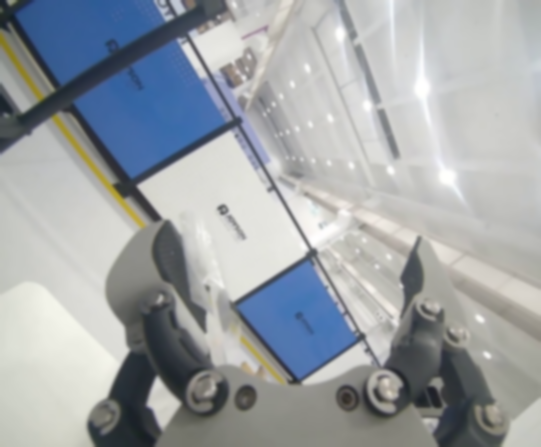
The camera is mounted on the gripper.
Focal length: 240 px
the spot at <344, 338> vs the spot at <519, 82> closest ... The spot at <344, 338>
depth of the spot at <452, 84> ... 20.8 feet
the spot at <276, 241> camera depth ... 8.1 feet
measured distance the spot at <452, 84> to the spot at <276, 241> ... 25.4 feet
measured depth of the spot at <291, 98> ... 49.5 feet
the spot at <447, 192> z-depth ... 26.9 feet
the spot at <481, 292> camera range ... 24.0 feet
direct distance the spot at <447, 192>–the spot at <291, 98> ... 35.8 feet
